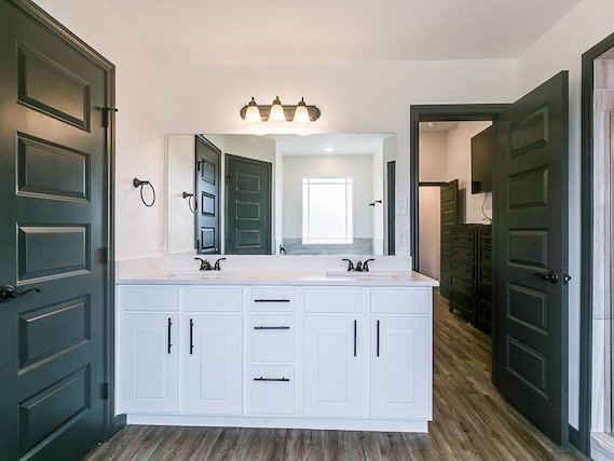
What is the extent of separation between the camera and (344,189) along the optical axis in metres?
2.71

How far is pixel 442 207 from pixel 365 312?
12.8 feet

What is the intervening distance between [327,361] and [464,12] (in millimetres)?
2234

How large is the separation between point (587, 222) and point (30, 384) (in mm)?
2852

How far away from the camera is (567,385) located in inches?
72.5

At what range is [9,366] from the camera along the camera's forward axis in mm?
1370

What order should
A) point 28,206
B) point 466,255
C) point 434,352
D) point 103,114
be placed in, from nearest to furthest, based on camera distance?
point 28,206, point 103,114, point 434,352, point 466,255

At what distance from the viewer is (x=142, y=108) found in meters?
2.37

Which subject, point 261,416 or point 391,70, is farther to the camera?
point 391,70

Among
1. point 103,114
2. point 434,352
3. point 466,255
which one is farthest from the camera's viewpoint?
point 466,255

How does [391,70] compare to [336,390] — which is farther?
[391,70]

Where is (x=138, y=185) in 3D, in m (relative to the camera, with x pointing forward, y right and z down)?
(2.26, -1.13, -0.30)

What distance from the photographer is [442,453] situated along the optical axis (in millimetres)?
1825

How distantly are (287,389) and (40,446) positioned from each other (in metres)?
1.19

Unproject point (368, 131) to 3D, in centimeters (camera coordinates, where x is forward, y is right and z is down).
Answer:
(260, 48, -77)

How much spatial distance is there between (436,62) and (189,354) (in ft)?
8.91

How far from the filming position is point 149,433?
2.03 meters

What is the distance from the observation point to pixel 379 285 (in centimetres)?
199

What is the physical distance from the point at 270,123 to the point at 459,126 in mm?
3152

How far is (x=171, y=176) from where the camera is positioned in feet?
8.81

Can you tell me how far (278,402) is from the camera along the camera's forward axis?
6.66 feet

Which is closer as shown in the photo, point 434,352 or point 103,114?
point 103,114

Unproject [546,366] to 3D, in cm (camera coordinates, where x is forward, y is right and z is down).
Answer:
(195, 141, 80)
